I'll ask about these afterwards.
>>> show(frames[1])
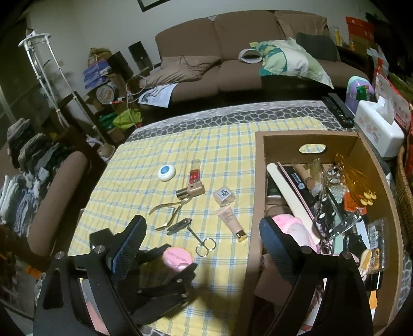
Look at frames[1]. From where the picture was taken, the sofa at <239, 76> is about 82.6 cm away.
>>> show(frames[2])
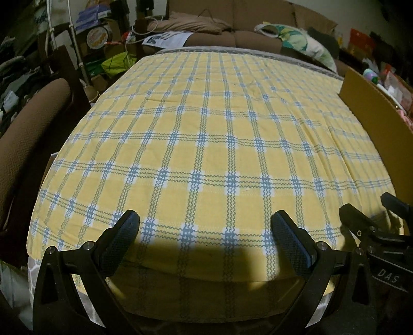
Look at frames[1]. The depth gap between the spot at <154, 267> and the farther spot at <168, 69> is 73.0 cm.
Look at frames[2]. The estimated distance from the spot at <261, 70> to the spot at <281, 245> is 33.3 cm.
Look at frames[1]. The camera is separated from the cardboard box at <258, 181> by 20.5 cm.
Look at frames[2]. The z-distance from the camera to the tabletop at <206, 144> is 15.1 cm.
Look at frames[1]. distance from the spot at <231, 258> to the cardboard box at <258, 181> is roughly 13.3 cm
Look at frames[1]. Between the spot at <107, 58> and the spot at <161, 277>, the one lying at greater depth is the spot at <107, 58>.
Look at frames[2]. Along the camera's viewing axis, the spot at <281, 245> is 8.6 cm out.
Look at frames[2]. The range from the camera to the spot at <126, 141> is 15.5 cm.
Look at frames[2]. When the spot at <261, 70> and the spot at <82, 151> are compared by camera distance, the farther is the spot at <261, 70>.
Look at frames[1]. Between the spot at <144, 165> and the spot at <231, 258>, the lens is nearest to the spot at <231, 258>.
